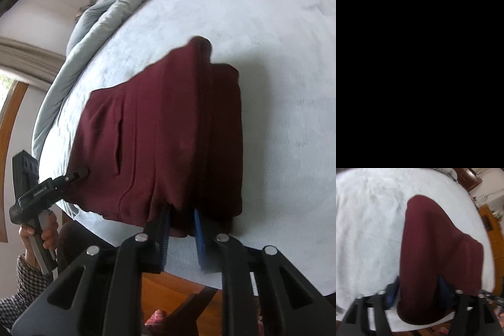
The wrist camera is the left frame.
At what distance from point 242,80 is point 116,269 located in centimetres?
20.3

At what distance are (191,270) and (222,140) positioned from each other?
0.153 m

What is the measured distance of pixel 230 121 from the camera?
0.143 metres

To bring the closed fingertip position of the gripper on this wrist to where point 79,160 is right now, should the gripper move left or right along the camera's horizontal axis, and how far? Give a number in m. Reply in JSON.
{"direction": "left", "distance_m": 0.171}

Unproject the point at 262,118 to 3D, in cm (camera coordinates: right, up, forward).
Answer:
(9.2, 4.9, 13.2)

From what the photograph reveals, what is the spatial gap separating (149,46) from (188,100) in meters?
0.318

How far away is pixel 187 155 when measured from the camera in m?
0.123

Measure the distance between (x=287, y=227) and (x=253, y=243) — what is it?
0.113 feet

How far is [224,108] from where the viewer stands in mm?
144

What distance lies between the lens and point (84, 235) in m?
0.315

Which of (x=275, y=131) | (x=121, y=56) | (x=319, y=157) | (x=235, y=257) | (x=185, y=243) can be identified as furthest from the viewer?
(x=121, y=56)

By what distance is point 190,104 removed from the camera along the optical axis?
0.123 m

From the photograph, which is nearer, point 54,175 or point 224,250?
point 224,250

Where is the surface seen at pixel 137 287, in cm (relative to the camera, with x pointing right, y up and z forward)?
(-1.3, -4.8, 5.0)

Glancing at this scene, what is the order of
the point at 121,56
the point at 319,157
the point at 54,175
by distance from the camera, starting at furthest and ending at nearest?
the point at 54,175
the point at 121,56
the point at 319,157

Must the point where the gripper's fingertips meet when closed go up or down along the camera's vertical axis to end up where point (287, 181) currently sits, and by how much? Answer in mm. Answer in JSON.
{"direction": "up", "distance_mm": 27}

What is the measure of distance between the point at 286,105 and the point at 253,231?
127 mm

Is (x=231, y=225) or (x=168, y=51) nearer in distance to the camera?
(x=231, y=225)

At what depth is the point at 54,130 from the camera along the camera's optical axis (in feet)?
1.987

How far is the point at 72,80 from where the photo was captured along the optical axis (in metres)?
0.619

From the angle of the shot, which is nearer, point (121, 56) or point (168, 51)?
point (168, 51)

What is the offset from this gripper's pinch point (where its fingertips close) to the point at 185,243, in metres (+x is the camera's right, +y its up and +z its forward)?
(0.006, -0.048, 0.043)

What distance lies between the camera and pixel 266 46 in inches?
5.18

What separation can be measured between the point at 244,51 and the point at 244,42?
1.07 inches

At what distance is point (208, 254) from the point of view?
0.070 m

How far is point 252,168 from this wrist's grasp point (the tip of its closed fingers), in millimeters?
76

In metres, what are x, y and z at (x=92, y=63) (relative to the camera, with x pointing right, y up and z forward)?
(-0.363, 0.481, 0.564)
